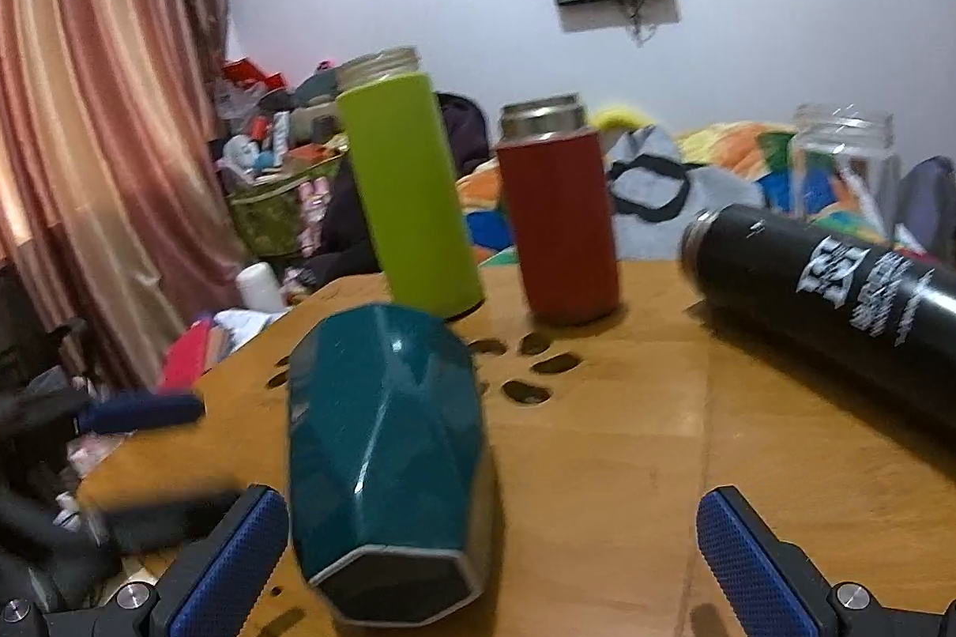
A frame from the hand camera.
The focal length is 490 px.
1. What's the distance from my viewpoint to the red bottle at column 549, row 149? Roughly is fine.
23 cm
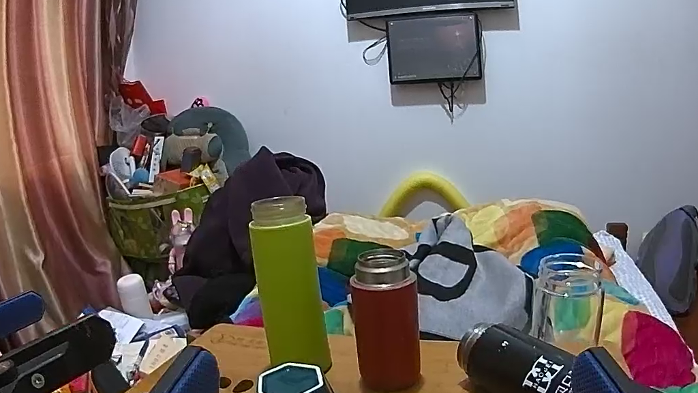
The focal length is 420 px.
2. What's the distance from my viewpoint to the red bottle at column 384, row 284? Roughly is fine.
36 cm
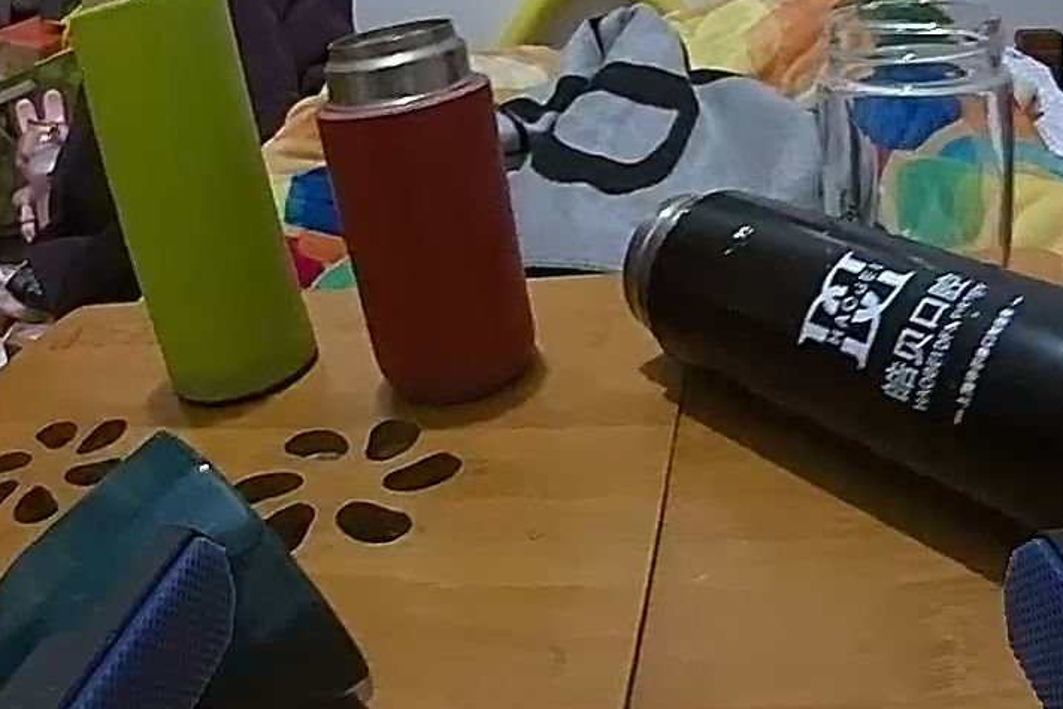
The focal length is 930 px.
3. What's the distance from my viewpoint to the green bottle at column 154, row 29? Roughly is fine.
29 cm
